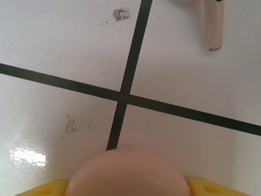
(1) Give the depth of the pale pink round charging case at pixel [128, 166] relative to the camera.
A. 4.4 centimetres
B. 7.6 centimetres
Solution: B
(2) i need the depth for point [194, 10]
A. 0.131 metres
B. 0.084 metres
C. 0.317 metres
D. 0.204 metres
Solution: B
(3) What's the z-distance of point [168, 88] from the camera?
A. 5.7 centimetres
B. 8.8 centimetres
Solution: B
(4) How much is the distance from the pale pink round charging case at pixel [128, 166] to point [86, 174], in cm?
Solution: 1.5 centimetres
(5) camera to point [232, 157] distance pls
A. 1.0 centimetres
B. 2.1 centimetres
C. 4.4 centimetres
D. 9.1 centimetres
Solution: D
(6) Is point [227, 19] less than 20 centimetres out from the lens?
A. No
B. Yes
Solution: B
